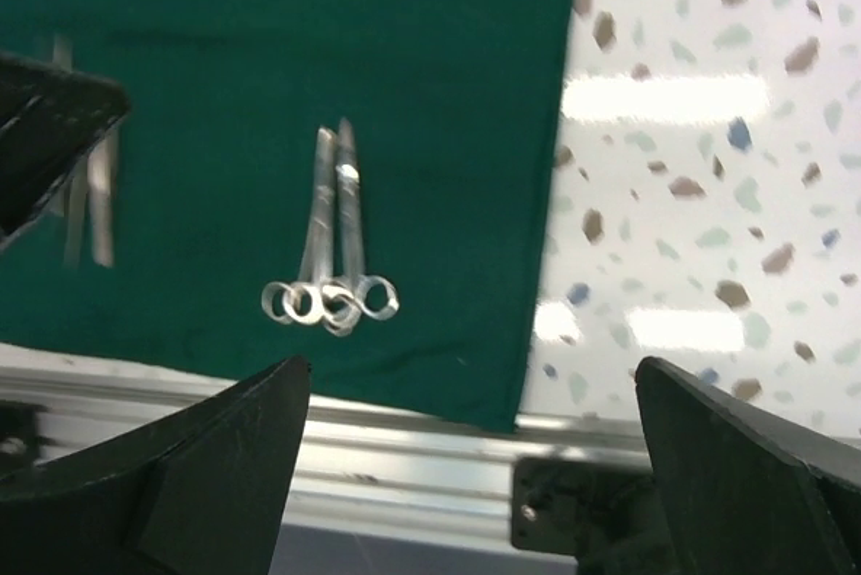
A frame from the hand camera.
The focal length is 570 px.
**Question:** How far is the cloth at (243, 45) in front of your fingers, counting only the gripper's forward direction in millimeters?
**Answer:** ~303 mm

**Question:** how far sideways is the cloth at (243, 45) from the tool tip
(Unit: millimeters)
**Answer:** left: 160 mm

